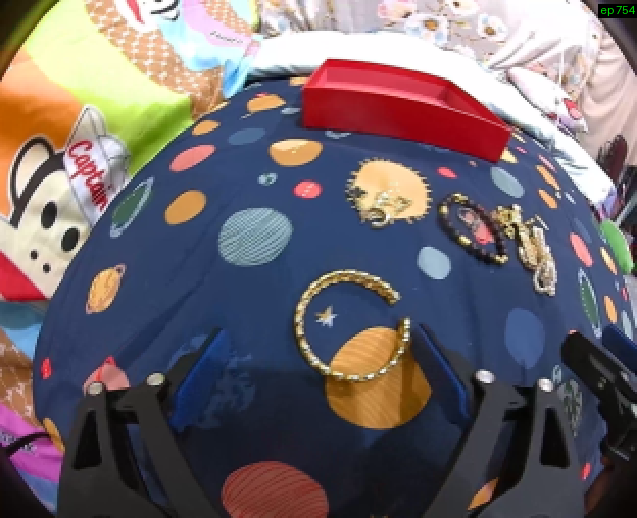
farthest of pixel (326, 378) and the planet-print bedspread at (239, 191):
planet-print bedspread at (239, 191)
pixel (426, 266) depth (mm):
143
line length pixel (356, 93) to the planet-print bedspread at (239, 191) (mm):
149
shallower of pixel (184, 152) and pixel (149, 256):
pixel (149, 256)
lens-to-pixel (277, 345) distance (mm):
113
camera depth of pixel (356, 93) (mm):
198
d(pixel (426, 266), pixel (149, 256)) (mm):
185
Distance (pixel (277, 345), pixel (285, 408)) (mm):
31
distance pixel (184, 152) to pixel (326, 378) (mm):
257
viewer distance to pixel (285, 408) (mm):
96
